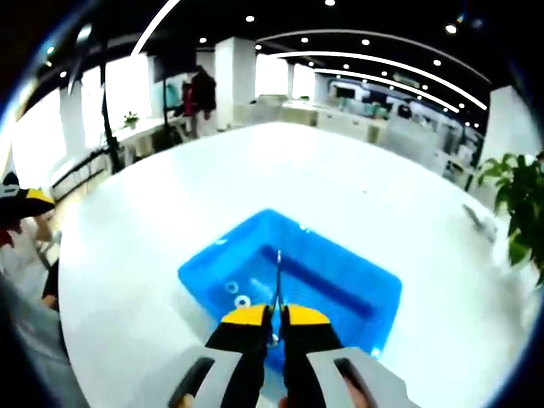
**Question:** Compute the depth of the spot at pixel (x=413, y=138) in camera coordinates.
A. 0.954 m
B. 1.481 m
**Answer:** A.

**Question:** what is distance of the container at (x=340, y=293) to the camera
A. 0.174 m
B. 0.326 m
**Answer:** A.

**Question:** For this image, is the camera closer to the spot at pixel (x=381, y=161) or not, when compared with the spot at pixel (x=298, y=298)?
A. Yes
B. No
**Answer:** B.

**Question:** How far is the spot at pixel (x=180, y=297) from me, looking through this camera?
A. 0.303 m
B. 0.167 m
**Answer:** B.

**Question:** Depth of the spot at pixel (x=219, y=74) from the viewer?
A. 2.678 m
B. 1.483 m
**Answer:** A.

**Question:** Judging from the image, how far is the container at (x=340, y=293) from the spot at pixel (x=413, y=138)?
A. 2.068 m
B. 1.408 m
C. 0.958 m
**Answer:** B.

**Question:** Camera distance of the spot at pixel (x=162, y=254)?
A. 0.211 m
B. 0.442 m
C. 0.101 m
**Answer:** A.

